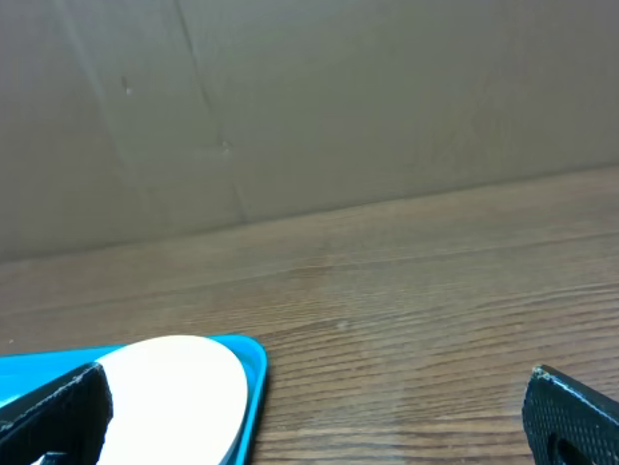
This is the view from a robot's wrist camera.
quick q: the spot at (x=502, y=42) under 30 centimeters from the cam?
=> nope
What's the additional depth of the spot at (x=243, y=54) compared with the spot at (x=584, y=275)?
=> 14.3 centimeters
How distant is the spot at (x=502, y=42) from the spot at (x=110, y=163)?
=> 54.0 centimeters
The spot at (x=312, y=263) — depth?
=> 51.0 centimeters
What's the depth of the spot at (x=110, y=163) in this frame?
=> 61.9 centimeters
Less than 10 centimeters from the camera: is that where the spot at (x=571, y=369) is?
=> nope
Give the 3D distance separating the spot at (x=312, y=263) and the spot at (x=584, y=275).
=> 27.5 centimeters
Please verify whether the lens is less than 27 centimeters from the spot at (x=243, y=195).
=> nope
